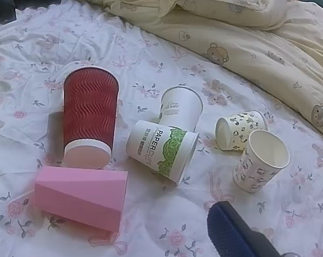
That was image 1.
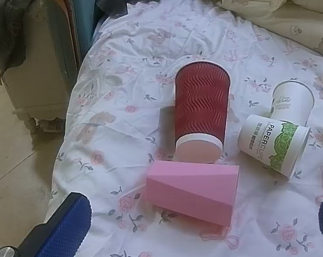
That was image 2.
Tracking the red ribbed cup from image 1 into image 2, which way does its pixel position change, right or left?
Right
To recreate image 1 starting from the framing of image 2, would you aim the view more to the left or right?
Right
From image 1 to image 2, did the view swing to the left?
Yes
